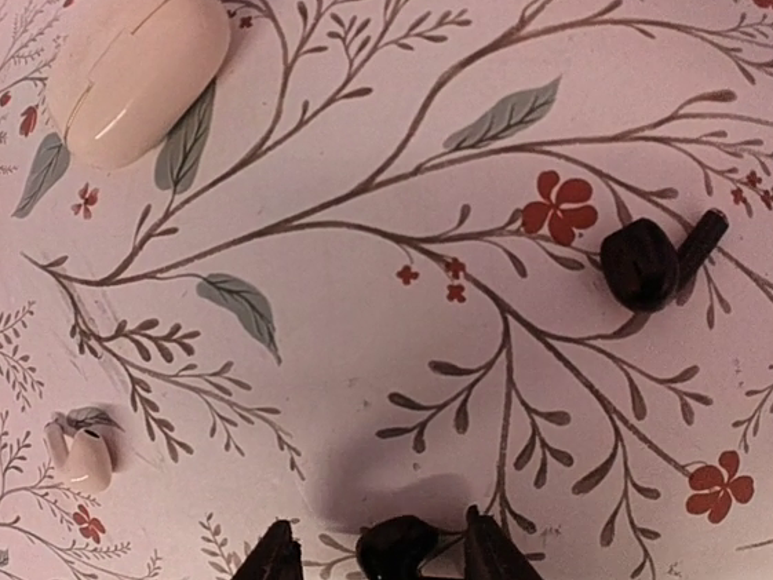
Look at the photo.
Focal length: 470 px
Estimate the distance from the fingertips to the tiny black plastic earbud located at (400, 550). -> 0.007 m
